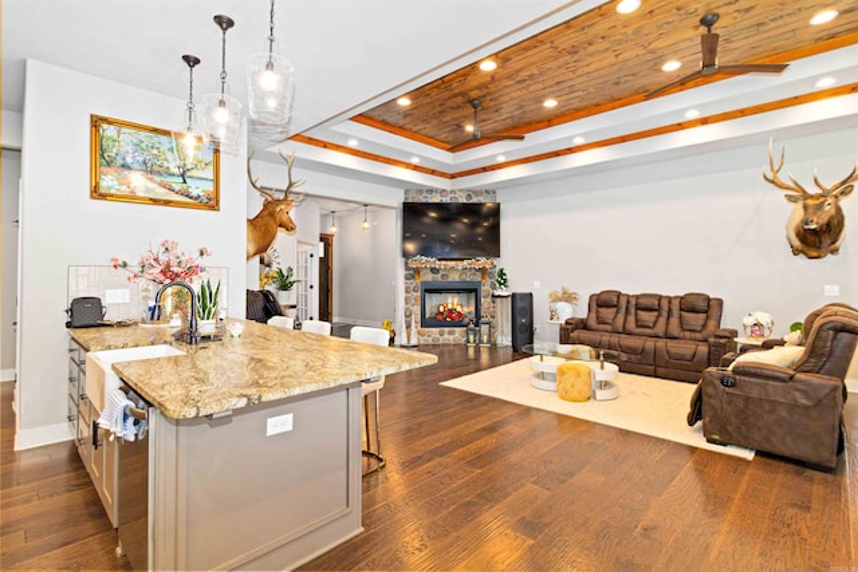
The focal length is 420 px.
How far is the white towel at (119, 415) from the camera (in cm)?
162.0
